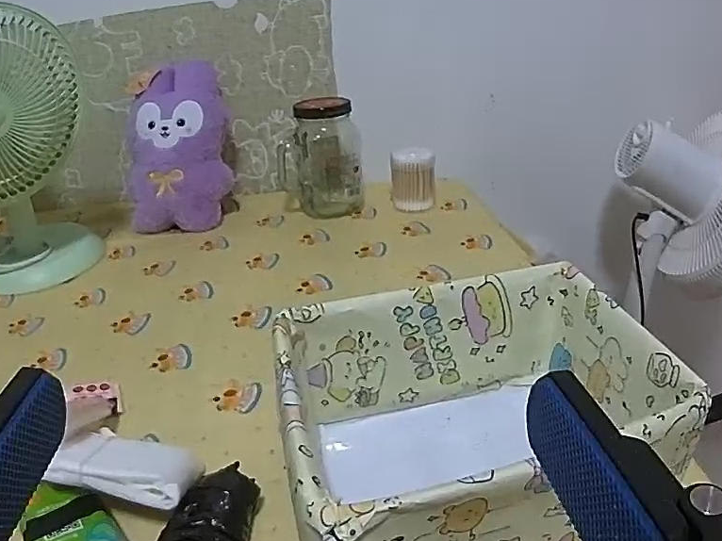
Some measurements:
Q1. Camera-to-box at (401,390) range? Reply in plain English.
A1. The box at (401,390) is at a depth of 14.4 in.

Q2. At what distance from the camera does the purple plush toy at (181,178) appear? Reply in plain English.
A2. Relative to the camera, the purple plush toy at (181,178) sits at a depth of 28.4 in.

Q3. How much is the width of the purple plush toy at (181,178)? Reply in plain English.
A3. Side to side, the width of the purple plush toy at (181,178) is about 4.8 in.

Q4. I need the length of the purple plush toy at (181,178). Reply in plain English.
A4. The true length of the purple plush toy at (181,178), not its pixel size, is 8.8 in.

